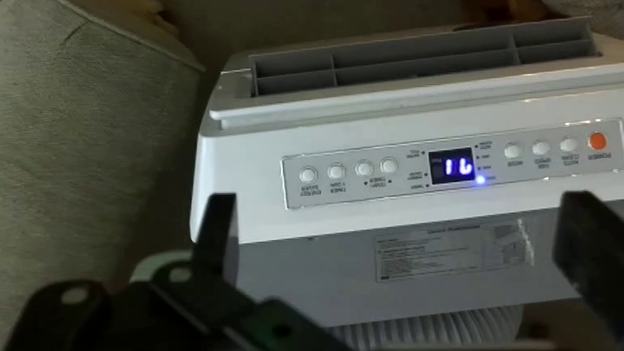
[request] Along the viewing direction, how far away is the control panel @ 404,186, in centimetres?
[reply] 54.4 cm.
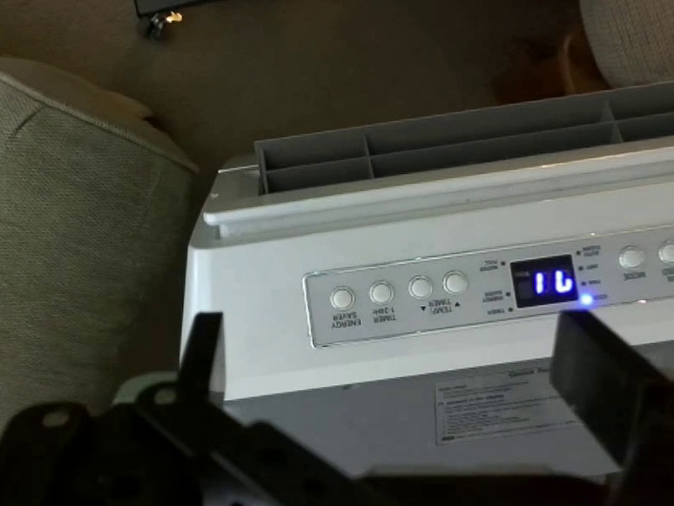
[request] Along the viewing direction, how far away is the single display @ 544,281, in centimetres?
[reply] 41.0 cm.
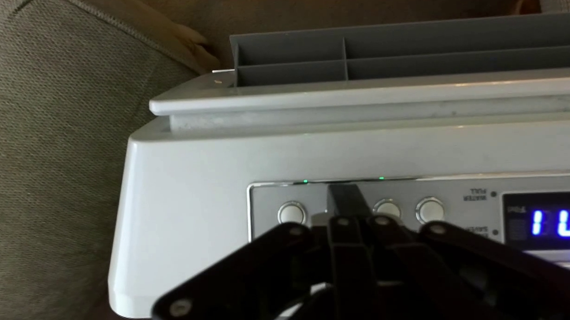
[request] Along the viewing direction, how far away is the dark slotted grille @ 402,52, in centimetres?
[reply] 24.3 cm.
